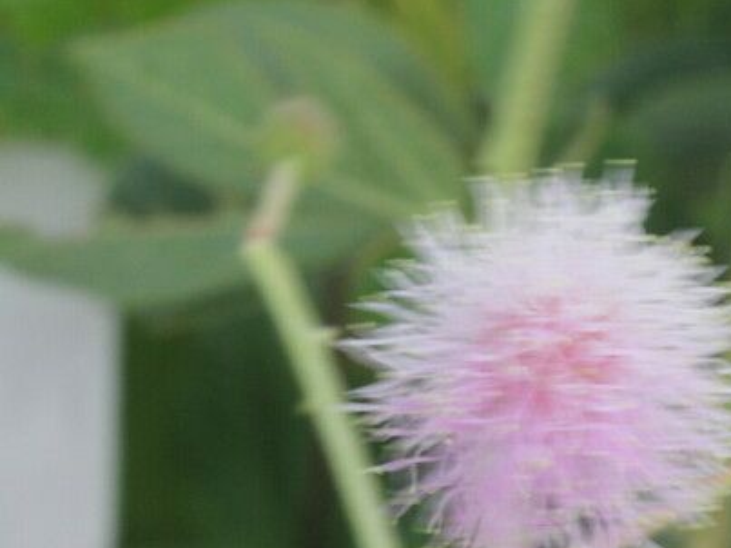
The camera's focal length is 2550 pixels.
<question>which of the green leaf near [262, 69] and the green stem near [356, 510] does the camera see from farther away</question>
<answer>The green leaf</answer>
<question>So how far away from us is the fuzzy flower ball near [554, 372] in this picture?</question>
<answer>12.0 cm</answer>
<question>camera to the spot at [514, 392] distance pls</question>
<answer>12.1 cm</answer>
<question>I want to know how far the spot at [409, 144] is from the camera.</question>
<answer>17.3 cm</answer>
